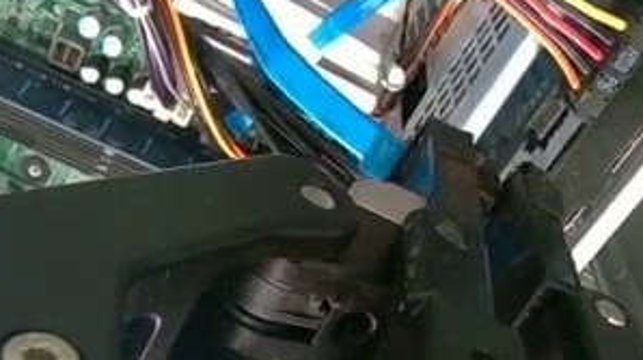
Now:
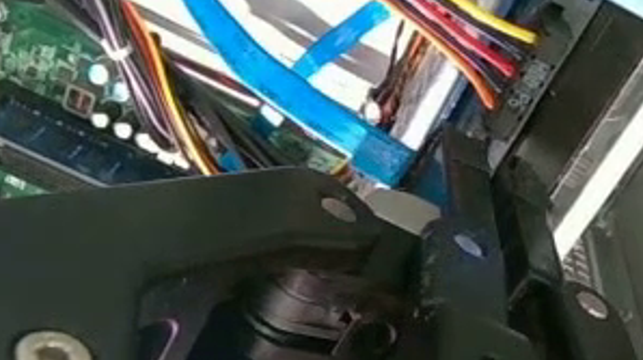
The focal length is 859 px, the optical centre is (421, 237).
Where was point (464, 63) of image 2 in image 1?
[555, 46]
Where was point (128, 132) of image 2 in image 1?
[119, 87]
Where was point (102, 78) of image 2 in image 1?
[92, 31]
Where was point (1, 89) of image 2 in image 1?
out of view
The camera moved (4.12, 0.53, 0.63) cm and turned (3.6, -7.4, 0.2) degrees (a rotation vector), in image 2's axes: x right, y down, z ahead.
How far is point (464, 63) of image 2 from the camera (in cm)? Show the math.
Match in image 1: (555, 46)
Lens distortion: small
With the camera's turn undone = (555, 46) rotated by (-3.6, 7.4, -0.2) degrees = (669, 97)
Shift in x = 669 - 464 = 205 px
Pixels from centre = 669 - 421 = 248 px
Depth = (focal length · move right - pixels from centre · move ahead) / shift = (859 · 4.12 - 248 · 0.63) / 205 = (3539.08 - 156.24) / 205 = 3382.84 / 205 = 16.5 cm
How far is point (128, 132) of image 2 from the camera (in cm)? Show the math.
Match in image 1: (119, 87)
Lens distortion: small
With the camera's turn undone = (119, 87) rotated by (-3.6, 7.4, -0.2) degrees = (241, 147)
Shift in x = 241 - 128 = 113 px
Pixels from centre = 241 - 421 = -180 px
Depth = (focal length · move right - pixels from centre · move ahead) / shift = (859 · 4.12 - (-180) · 0.63) / 113 = (3539.08 - (-113.4)) / 113 = 3652.48 / 113 = 32.3 cm
